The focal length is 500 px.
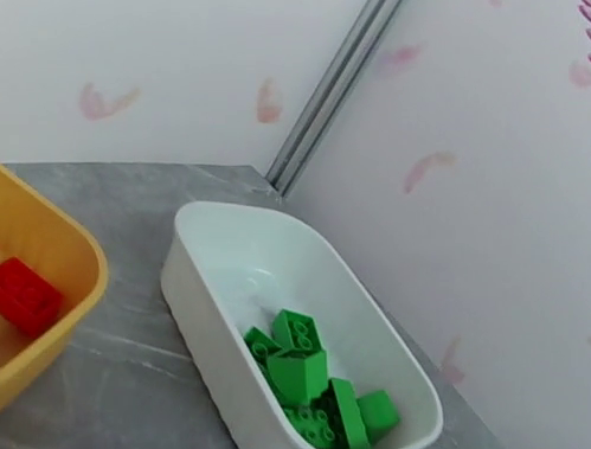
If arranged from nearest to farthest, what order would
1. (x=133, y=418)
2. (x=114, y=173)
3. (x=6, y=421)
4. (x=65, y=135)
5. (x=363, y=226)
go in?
(x=6, y=421), (x=133, y=418), (x=65, y=135), (x=114, y=173), (x=363, y=226)

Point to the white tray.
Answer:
(218,295)

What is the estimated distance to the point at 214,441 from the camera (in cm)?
29.9

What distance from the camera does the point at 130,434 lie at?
0.27 metres

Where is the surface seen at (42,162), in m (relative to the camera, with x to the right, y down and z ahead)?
(-0.243, -0.065, 0.437)

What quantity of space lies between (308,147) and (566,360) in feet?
1.43

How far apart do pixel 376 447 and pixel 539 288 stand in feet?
0.96

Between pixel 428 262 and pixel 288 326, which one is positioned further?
pixel 428 262

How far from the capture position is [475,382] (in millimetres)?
567

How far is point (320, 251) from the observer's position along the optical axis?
0.46m

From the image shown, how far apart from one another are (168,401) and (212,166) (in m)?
0.37

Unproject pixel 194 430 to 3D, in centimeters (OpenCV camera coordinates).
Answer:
(-6.3, 13.2, 29.7)

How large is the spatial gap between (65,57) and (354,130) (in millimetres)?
386

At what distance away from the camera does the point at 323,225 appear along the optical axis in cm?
69.0

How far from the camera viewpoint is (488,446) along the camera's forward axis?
0.46 meters

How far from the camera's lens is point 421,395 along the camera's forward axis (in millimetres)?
364

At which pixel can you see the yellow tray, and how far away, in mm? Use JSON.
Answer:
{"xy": [64, 248], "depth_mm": 295}

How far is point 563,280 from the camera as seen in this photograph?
1.650 ft

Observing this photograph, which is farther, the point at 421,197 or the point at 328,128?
the point at 328,128
